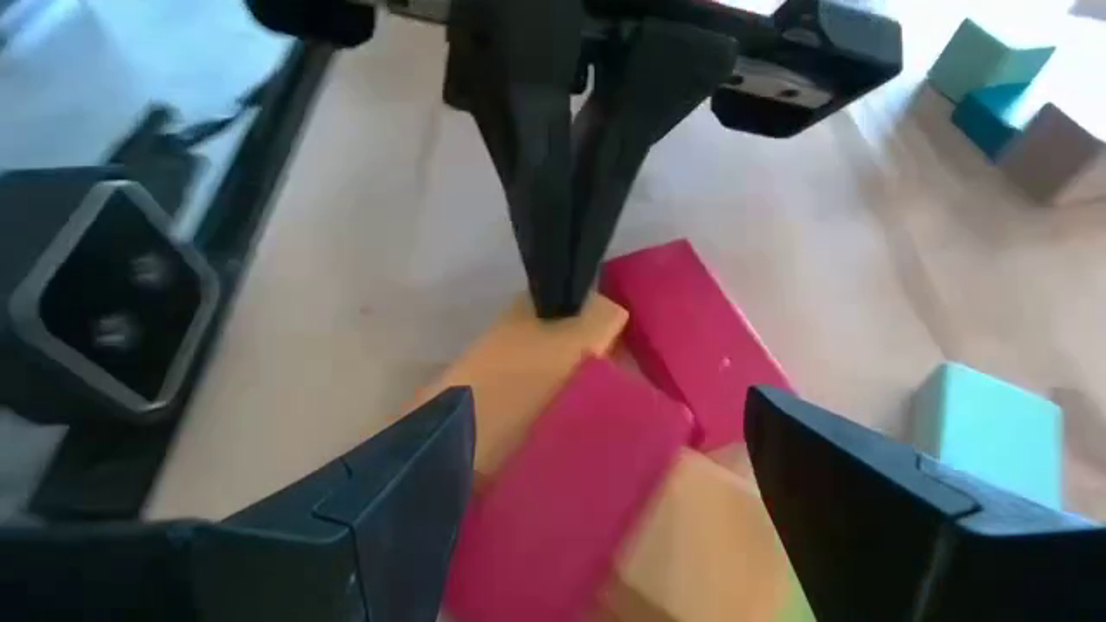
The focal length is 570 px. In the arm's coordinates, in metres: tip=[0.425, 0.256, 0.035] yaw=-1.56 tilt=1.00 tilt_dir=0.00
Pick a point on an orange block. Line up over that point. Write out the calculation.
Orange block: pixel (515, 365)
Spot straight below the gripper: (613, 440)
Gap right in the picture ~ -0.023 m
Gap up in the picture ~ 0.023 m
Picture right, in the arm's axes = (cos(yaw), sin(yaw)) = (cos(-1.56), sin(-1.56)) = (0.011, -1.000)
Picture up, in the arm's axes = (-sin(yaw), cos(yaw)) = (1.000, 0.011)
Move = gap right * picture right + gap up * picture up = -0.023 * (0.011, -1.000) + 0.023 * (1.000, 0.011) = (0.023, 0.023) m
New position = tip + move = (0.425, 0.256) + (0.023, 0.023) = (0.448, 0.279) m
Length of the move = sqrt(0.023**2 + 0.023**2) = 0.033 m
Lined up before moving (within 0.02 m)? 0.033 >= 0.02, so no
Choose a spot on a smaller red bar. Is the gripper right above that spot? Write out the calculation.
Smaller red bar: pixel (550, 519)
Spot straight below the gripper: (613, 440)
Gap right in the picture ~ -0.013 m
Gap up in the picture ~ -0.017 m
Picture right, in the arm's axes = (cos(yaw), sin(yaw)) = (cos(-1.56), sin(-1.56)) = (0.011, -1.000)
Picture up, in the arm's axes = (-sin(yaw), cos(yaw)) = (1.000, 0.011)
Move = gap right * picture right + gap up * picture up = -0.013 * (0.011, -1.000) + (-0.017) * (1.000, 0.011) = (-0.017, 0.013) m
New position = tip + move = (0.425, 0.256) + (-0.017, 0.013) = (0.408, 0.269) m
Length of the move = sqrt((-0.017)**2 + 0.013**2) = 0.021 m
Lined up (within 0.02 m)? 0.021 >= 0.02, so no
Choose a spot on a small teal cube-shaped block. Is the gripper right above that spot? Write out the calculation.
Small teal cube-shaped block: pixel (989, 425)
Spot straight below the gripper: (613, 440)
Gap right in the picture ~ 0.096 m
Gap up in the picture ~ 0.011 m
Picture right, in the arm's axes = (cos(yaw), sin(yaw)) = (cos(-1.56), sin(-1.56)) = (0.011, -1.000)
Picture up, in the arm's axes = (-sin(yaw), cos(yaw)) = (1.000, 0.011)
Move = gap right * picture right + gap up * picture up = 0.096 * (0.011, -1.000) + 0.011 * (1.000, 0.011) = (0.012, -0.096) m
New position = tip + move = (0.425, 0.256) + (0.012, -0.096) = (0.437, 0.160) m
Length of the move = sqrt(0.012**2 + (-0.096)**2) = 0.097 m
Lined up (within 0.02 m)? 0.097 >= 0.02, so no
